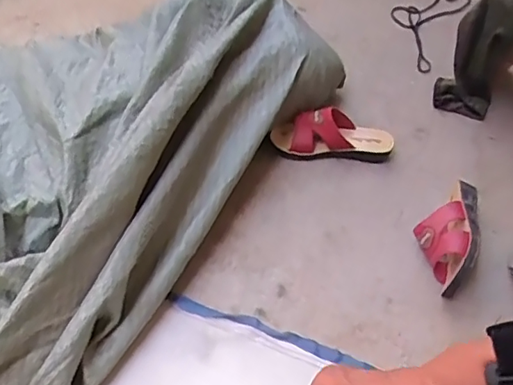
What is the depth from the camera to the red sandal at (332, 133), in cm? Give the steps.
Opposite edges: (270, 132), (393, 138)
Physical span across the line of sight: about 23.5 cm
Apparent span = sqrt((393 - 270)^2 + (138 - 132)^2) = 123 px
Focal length: about 530 px
Depth = focal length * physical span / apparent span = 530 * 23.5 / 123 = 101.3 cm
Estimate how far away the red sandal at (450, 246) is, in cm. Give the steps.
Opposite edges: (458, 181), (458, 287)
Physical span across the line of sight: about 17.5 cm
Apparent span = 287 - 181 = 106 px
Depth = focal length * physical span / apparent span = 530 * 17.5 / 106 = 87.5 cm
